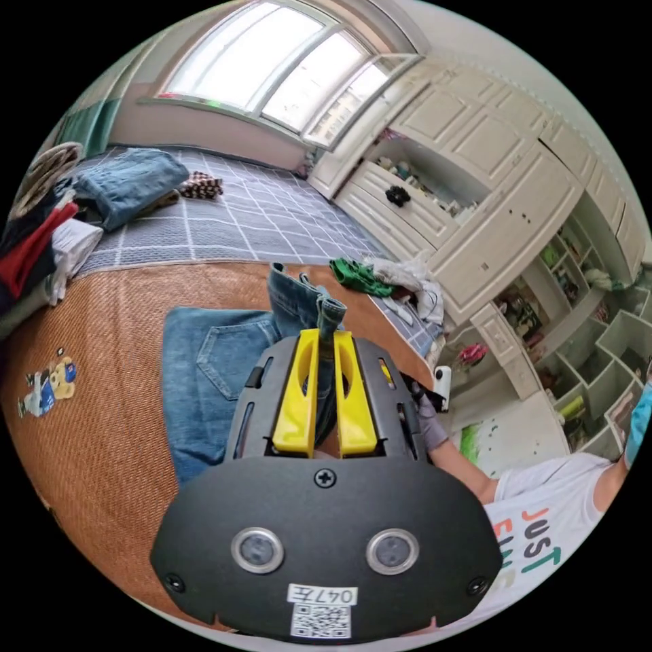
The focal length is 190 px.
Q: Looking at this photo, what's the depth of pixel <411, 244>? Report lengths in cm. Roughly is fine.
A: Around 161 cm
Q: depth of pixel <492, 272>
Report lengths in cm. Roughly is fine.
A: Around 122 cm
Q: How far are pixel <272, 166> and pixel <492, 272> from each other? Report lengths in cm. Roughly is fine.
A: Around 274 cm
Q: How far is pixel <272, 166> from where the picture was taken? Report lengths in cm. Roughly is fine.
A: Around 185 cm
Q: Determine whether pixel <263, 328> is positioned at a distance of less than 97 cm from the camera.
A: Yes
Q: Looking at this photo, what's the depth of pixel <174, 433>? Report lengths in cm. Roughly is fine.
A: Around 22 cm
